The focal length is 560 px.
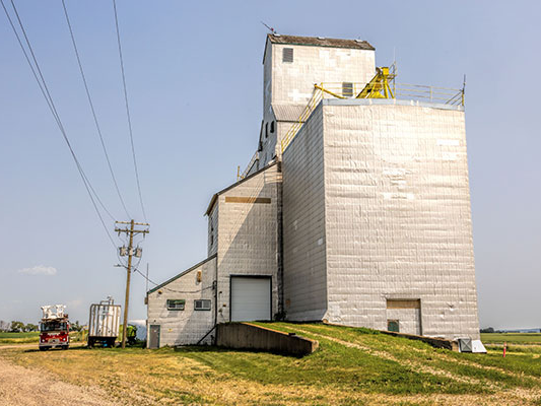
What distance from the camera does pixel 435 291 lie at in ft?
102

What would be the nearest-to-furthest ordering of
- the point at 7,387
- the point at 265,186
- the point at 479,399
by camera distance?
the point at 479,399
the point at 7,387
the point at 265,186

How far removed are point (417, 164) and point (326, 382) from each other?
2019 centimetres

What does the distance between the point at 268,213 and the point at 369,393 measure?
94.5 ft

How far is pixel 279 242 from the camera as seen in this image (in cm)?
4119

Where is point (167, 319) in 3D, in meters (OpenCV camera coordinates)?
(-7.25, 8.22, 39.31)

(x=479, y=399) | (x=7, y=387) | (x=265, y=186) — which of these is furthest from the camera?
(x=265, y=186)

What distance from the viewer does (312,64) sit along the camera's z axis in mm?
47047

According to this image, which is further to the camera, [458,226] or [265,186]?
[265,186]

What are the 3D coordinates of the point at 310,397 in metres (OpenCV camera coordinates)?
(0.95, 4.64, 13.29)

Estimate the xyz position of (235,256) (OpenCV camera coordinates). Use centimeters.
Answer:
(-254, 392, 4096)

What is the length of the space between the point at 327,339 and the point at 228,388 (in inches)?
255

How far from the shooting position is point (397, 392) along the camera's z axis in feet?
43.1

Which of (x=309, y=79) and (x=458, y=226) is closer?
(x=458, y=226)

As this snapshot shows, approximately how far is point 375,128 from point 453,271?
9.31 meters

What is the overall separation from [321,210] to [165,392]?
1890 centimetres

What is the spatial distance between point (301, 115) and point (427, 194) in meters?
16.4

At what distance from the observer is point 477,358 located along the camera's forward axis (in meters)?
16.7

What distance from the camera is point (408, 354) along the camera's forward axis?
58.4 feet

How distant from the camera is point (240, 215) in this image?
1640 inches

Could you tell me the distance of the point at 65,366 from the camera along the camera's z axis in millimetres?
22011

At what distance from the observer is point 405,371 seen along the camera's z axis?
15040 mm

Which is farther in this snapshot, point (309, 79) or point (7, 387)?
point (309, 79)
